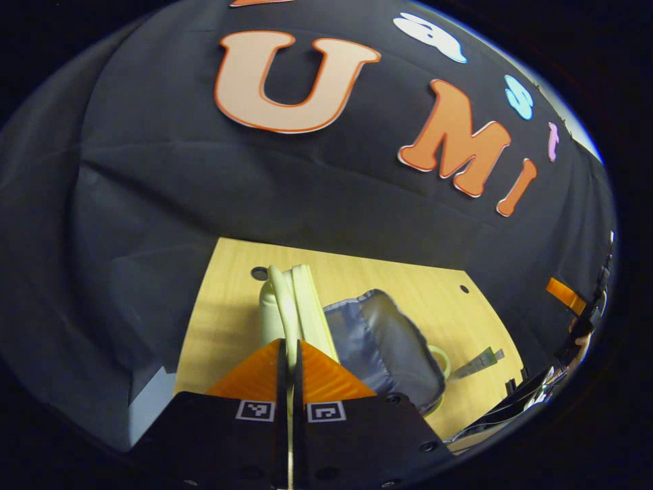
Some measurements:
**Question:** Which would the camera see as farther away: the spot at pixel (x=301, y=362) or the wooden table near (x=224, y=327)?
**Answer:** The wooden table near (x=224, y=327)

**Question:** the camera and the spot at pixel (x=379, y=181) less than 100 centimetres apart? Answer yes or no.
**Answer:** Yes

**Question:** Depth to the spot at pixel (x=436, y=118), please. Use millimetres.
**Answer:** 381 millimetres

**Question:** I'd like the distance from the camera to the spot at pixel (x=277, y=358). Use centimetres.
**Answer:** 10.9 centimetres

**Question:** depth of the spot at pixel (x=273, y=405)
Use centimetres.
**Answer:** 6.1 centimetres

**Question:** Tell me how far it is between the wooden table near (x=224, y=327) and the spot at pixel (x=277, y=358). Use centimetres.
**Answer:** 37.5 centimetres

